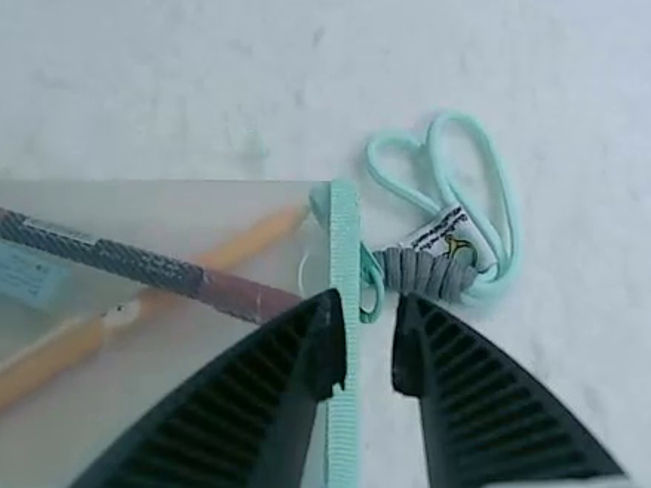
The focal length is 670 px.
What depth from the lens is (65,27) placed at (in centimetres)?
32.0

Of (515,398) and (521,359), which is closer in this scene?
(515,398)

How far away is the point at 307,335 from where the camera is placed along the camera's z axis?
0.122m

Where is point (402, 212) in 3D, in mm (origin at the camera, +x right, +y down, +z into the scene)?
(33, -13, 282)

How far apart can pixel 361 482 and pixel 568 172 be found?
15.7 cm

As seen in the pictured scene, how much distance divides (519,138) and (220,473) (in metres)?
0.242

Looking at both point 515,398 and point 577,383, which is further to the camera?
point 577,383

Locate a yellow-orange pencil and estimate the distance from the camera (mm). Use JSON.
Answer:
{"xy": [224, 246], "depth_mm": 273}

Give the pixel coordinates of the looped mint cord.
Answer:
(506, 206)

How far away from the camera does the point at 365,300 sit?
0.871 feet

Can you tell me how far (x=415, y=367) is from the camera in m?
0.122

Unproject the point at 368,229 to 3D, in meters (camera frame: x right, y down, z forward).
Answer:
(0.018, -0.006, 0.279)

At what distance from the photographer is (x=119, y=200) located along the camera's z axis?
28.3cm

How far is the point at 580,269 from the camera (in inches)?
10.67

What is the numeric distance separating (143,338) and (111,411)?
0.026 metres

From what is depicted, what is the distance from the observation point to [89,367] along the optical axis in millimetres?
243

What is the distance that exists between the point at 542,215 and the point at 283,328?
0.618ft

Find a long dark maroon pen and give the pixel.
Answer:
(129, 257)

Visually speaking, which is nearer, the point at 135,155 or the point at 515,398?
the point at 515,398

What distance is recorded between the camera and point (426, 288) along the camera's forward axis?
10.11 inches
